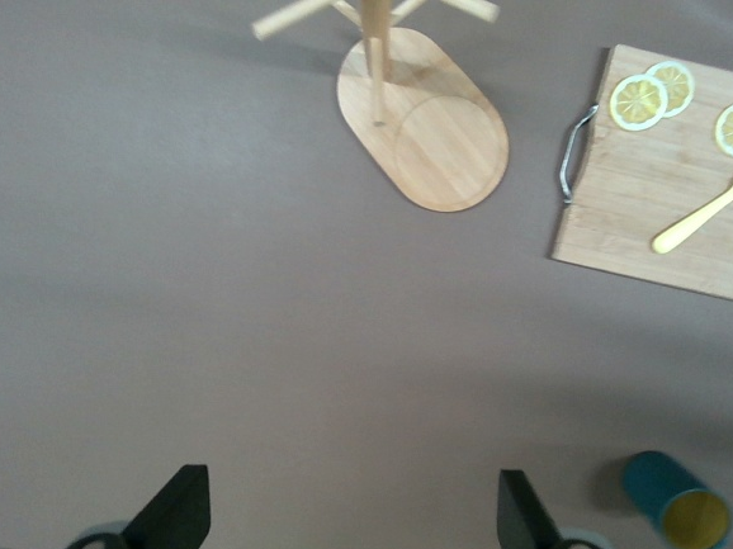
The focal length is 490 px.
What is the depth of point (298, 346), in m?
0.61
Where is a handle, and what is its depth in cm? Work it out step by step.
Pixel: (684, 227)
Edge pixels: (653, 250), (732, 194)
Size in pixels = √((732 - 653)² + (250 - 194)²) = 97 px
Real size ≈ 10.6 cm
Distance from the camera = focal length × real size / size in pixels = 490 × 10.6 / 97 = 53.5 cm
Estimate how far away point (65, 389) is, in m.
0.62
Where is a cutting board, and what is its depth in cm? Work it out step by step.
Pixel: (642, 178)
Edge pixels: (669, 285), (720, 70)
Size in pixels = √((720 - 669)² + (285 - 70)²) = 221 px
Real size ≈ 23.9 cm
Distance from the camera = focal length × real size / size in pixels = 490 × 23.9 / 221 = 53.0 cm
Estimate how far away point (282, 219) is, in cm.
58.1
